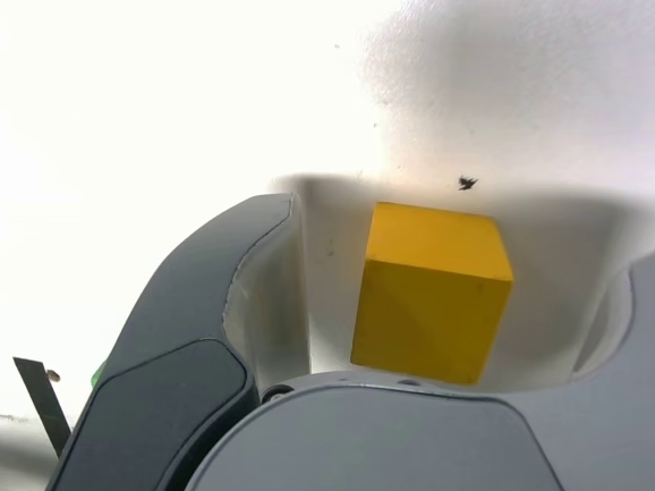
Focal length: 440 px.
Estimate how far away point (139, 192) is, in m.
0.178
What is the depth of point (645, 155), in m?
0.131
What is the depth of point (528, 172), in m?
0.141
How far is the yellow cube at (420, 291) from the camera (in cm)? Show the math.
Physical size: about 4.0 cm
Opposite edges: (362, 283), (506, 305)
Size in the image = sqrt((506 - 362)^2 + (305 - 283)^2) = 146 px
Distance from the camera = focal length * physical size / size in the image = 440 * 4.0 / 146 = 12.1 cm
